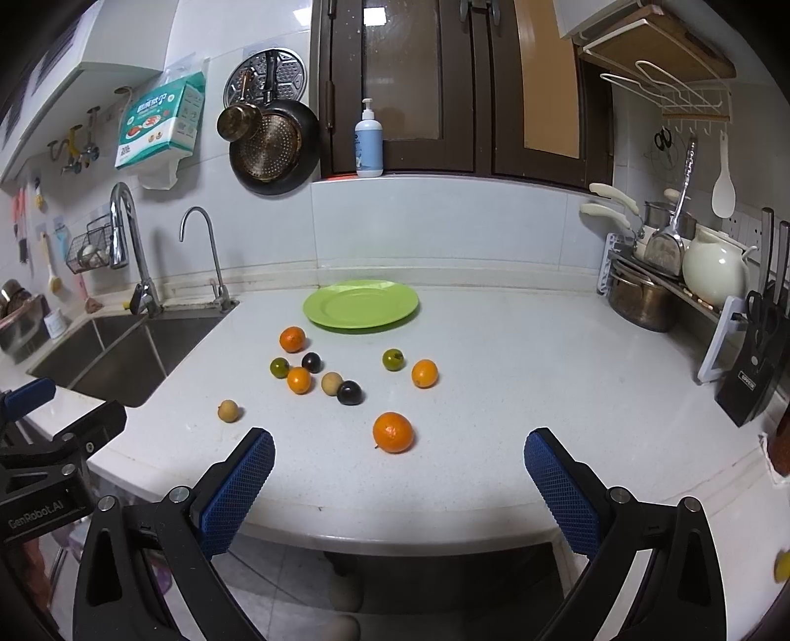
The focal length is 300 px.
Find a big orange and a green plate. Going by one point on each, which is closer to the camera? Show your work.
Big orange: at (393, 435), depth ≈ 27.3 cm
Green plate: at (352, 303), depth ≈ 58.6 cm
Comparison: 27.3 < 58.6
Closer: big orange
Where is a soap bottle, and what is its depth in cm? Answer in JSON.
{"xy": [369, 136], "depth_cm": 52.9}
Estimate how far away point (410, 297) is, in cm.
57.6
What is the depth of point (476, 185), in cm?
57.2
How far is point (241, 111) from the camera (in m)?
0.408
